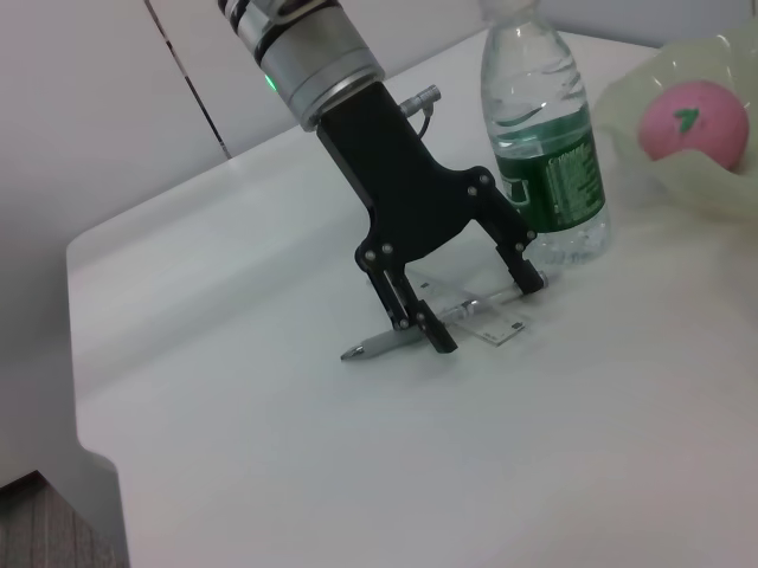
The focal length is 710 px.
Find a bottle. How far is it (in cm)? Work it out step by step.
Location: (544, 140)
Endpoints: (489, 142), (590, 124)
Size in pixels = sqrt((590 - 489)^2 + (142 - 124)^2) = 103 px
Physical size ≈ 5.8 cm
Distance from the camera = focal length * physical size / size in pixels = 710 * 5.8 / 103 = 40.0 cm
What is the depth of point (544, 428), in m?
0.36
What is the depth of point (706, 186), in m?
0.42
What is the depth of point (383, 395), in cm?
42.2
